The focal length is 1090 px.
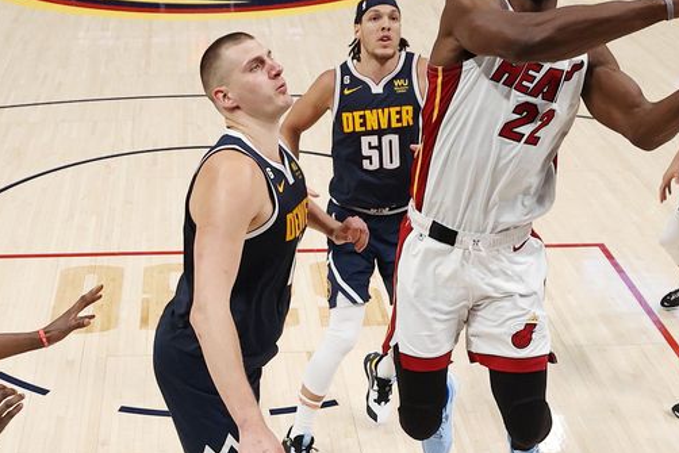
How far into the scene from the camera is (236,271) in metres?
2.86

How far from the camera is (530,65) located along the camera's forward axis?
3079 mm

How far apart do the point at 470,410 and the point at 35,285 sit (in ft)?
8.07

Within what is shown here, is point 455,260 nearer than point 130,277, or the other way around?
point 455,260

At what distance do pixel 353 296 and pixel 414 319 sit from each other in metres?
0.89

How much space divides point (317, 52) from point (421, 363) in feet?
20.8

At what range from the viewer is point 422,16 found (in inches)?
408

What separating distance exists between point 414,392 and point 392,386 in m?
1.17

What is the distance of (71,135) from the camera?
7845 mm

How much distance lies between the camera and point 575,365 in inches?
206

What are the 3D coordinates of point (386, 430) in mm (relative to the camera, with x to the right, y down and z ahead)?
(209, 906, 4783)

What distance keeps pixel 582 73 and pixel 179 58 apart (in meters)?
6.73

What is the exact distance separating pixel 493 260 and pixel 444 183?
0.30 meters

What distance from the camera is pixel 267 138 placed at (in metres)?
3.07

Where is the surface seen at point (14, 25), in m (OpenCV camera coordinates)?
(-3.03, -1.88, 10.41)

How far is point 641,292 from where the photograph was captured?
5.86 metres

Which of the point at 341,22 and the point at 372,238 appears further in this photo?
the point at 341,22

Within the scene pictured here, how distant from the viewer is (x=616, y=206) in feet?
22.6

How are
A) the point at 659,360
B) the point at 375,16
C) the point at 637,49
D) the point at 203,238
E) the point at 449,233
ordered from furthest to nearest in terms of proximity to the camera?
the point at 637,49, the point at 659,360, the point at 375,16, the point at 449,233, the point at 203,238

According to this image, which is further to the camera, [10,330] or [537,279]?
[10,330]

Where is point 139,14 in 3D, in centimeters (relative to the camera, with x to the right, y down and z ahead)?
(-192, -205, 1069)

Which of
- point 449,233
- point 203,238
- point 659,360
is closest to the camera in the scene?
point 203,238

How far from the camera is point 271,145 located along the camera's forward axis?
3.07m
